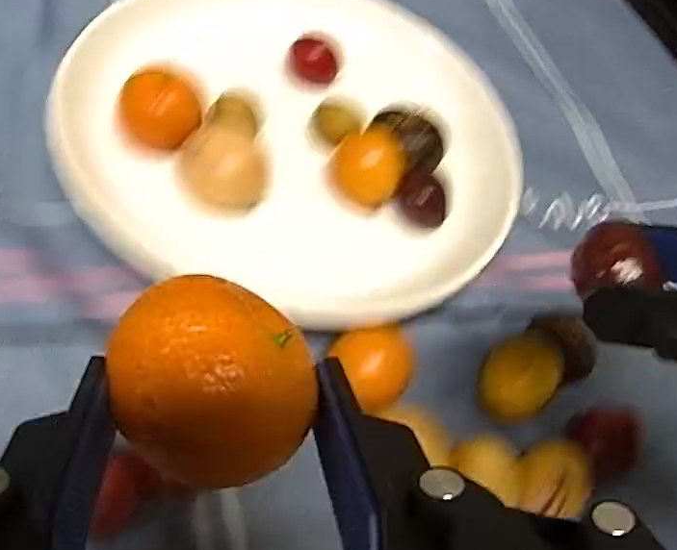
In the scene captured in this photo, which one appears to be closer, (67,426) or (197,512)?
(67,426)

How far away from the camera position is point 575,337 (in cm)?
29.0

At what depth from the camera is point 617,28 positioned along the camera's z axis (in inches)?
20.09

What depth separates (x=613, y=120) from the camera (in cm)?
42.3

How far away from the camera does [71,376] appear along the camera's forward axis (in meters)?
0.227

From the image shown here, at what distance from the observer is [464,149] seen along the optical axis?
1.132 ft

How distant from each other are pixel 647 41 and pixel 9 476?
64.9 cm

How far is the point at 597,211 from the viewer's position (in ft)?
1.210

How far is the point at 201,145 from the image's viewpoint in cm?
26.5

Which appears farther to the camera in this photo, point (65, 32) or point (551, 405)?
point (65, 32)

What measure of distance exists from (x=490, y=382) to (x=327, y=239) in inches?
4.16

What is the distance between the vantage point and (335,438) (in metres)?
0.101

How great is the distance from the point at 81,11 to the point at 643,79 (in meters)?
0.476

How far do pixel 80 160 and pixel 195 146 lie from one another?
0.179ft

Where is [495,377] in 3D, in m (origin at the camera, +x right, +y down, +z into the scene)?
(0.073, 0.047, 0.263)

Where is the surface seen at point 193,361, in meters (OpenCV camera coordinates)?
(-0.025, 0.015, 0.100)

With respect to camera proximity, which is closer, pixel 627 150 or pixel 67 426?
pixel 67 426

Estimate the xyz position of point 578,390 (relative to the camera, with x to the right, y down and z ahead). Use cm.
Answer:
(13.1, 6.3, 29.8)

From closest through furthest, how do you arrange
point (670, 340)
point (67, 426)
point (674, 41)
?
point (67, 426) → point (670, 340) → point (674, 41)

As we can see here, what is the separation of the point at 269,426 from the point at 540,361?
191 millimetres

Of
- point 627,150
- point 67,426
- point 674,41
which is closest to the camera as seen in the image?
point 67,426

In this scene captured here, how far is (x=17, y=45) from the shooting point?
0.302 m

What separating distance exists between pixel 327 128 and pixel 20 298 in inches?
7.11
